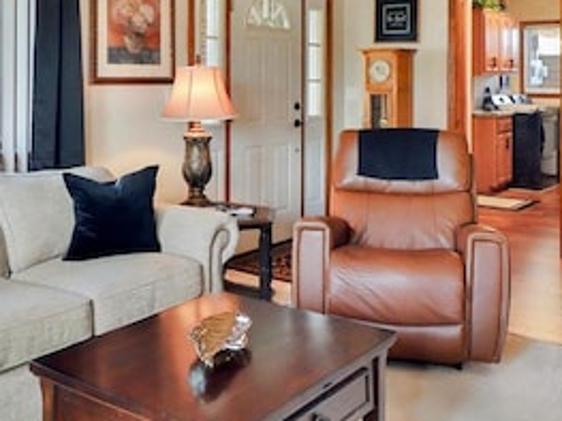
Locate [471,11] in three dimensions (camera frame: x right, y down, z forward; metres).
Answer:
(1.76, -1.85, 6.77)

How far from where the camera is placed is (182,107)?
3.77 metres

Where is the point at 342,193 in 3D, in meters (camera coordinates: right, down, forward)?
(0.30, -0.09, 3.65)

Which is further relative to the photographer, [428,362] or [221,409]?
[428,362]

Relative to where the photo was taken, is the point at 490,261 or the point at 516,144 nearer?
the point at 490,261

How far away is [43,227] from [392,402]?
61.1 inches

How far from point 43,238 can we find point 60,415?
1282 mm

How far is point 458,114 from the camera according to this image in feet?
18.4

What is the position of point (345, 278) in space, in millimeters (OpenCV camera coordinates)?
(263, 274, 3155)

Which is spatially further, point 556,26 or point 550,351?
point 556,26

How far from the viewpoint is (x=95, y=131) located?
392 cm

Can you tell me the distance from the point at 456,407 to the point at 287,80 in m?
3.08

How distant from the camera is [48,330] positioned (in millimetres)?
2507

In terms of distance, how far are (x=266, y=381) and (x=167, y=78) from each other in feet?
9.07

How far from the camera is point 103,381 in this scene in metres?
1.85

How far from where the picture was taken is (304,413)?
188cm

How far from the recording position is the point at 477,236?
305cm

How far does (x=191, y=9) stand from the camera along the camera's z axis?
4393 mm

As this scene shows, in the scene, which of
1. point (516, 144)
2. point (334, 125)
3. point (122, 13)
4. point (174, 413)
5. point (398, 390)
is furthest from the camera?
point (516, 144)

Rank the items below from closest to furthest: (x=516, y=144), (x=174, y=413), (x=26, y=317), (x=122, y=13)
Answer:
(x=174, y=413)
(x=26, y=317)
(x=122, y=13)
(x=516, y=144)

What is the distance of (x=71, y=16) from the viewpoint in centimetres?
359

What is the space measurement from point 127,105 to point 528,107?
5.89 metres

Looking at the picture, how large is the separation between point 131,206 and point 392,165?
4.20ft
